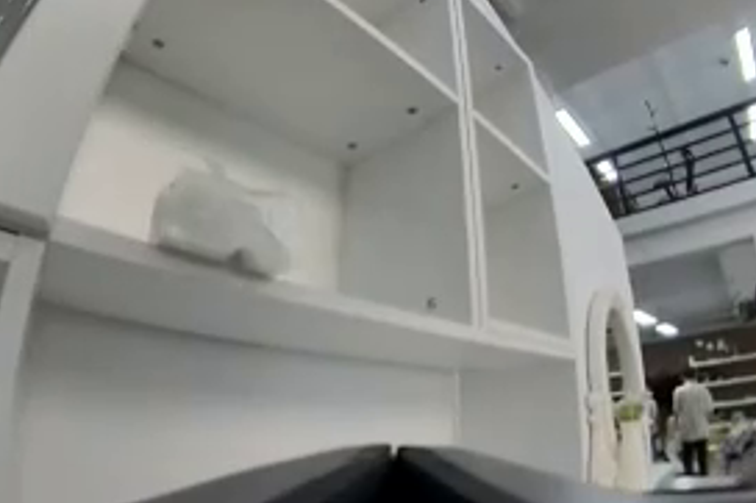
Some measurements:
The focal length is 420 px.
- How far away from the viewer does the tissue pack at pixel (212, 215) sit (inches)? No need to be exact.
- 10 in
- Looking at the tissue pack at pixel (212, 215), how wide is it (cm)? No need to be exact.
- 5 cm
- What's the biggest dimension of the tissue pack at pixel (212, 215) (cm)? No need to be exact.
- 8 cm
